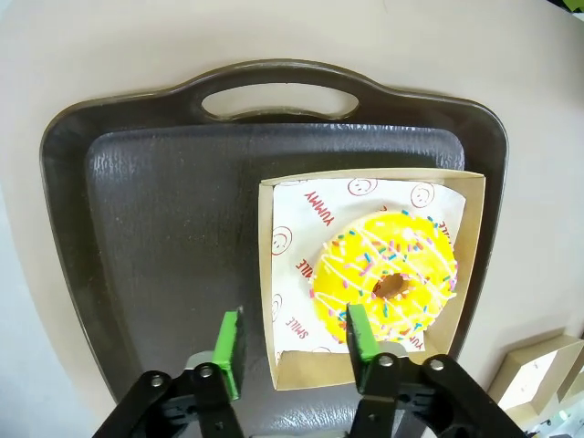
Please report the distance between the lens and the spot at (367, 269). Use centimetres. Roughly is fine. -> about 18 cm
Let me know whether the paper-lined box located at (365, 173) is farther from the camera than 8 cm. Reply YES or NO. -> YES
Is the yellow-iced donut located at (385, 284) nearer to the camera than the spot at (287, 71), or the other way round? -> the spot at (287, 71)
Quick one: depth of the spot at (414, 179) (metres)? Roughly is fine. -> about 0.19 m
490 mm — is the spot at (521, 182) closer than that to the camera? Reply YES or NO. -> YES
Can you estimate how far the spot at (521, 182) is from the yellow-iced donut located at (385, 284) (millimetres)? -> about 143 mm
